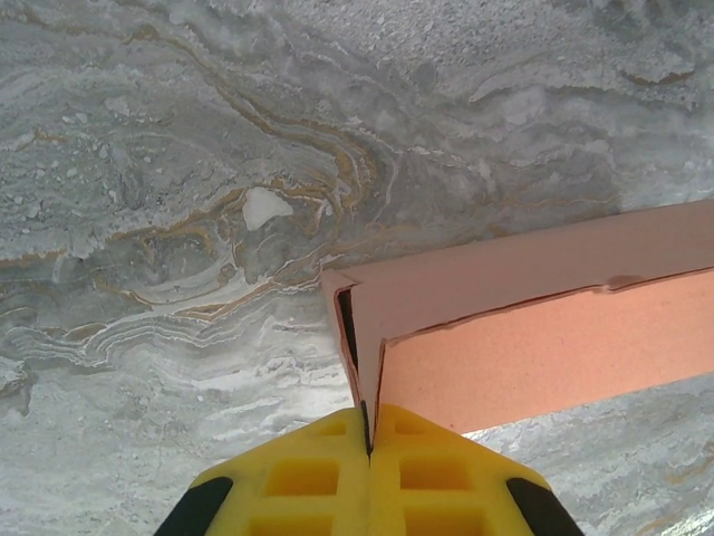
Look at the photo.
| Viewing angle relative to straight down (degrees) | 6 |
